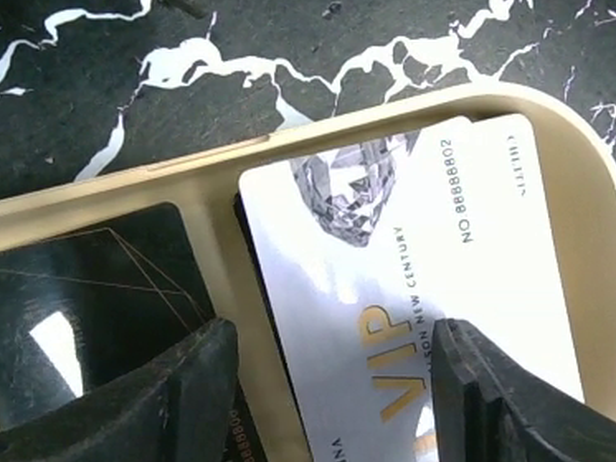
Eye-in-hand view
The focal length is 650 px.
Relative to the hand, does the black card at (63, 312) fall on the left or right? Return JSON.
Answer:
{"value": "left"}
What's the camera depth reading for the black card at (63, 312)? Use centimeters. No need to be exact. Return JSON.
Answer:
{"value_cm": 15}
